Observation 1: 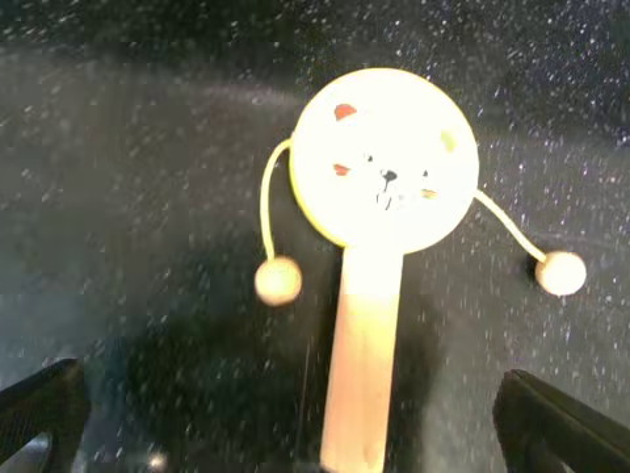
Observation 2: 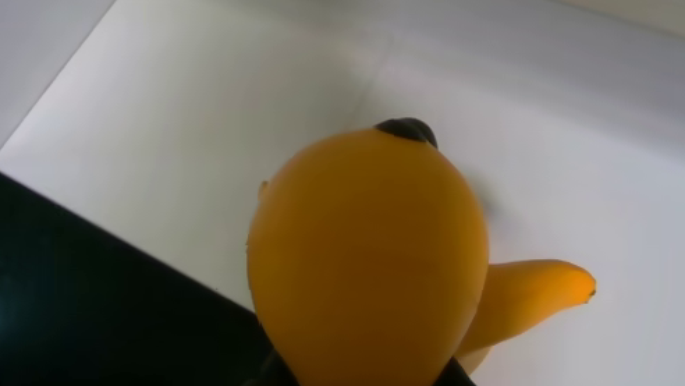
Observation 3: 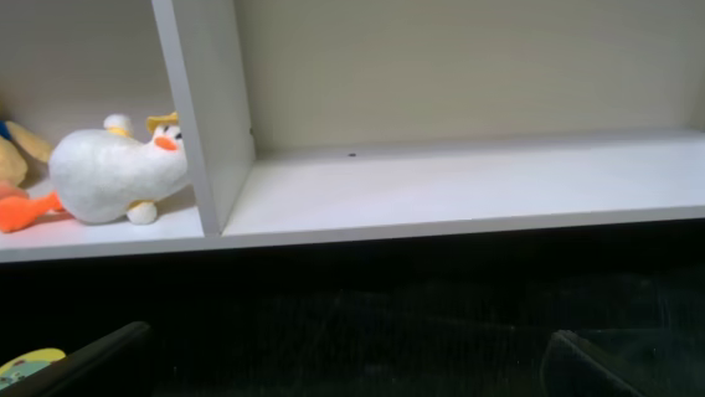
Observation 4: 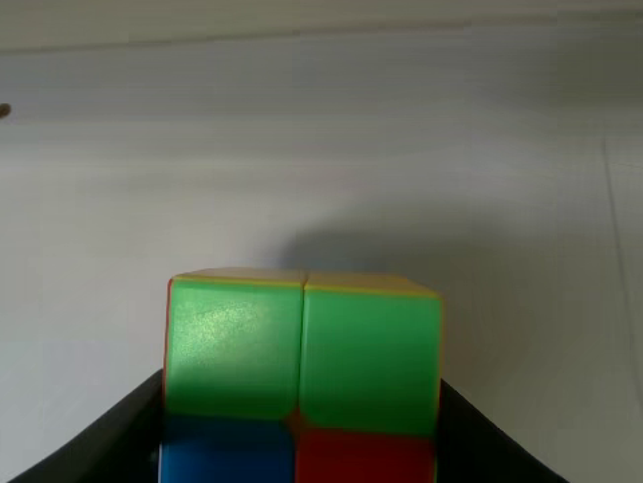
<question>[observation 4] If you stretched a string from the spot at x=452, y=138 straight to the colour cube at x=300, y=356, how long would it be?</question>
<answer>approx. 0.124 m</answer>
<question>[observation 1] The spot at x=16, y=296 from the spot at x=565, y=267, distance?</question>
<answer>approx. 0.147 m</answer>
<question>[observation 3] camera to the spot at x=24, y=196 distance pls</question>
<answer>approx. 0.369 m</answer>
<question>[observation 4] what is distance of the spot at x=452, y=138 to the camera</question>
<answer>approx. 0.174 m</answer>
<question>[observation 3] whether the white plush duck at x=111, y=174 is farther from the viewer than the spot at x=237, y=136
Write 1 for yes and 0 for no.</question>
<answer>0</answer>
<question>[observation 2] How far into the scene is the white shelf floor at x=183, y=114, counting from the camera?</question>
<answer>approx. 0.223 m</answer>
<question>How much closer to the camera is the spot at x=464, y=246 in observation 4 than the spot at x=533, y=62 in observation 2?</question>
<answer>0.049 m</answer>
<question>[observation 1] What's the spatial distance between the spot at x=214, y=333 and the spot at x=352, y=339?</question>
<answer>approx. 0.036 m</answer>
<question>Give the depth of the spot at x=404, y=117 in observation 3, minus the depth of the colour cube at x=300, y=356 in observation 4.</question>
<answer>0.396 m</answer>
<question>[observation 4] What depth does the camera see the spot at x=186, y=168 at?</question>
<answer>approx. 0.180 m</answer>
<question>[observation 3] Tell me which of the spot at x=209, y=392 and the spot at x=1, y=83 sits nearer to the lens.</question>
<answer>the spot at x=209, y=392</answer>
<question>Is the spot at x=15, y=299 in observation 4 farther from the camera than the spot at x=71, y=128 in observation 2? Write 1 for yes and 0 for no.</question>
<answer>0</answer>
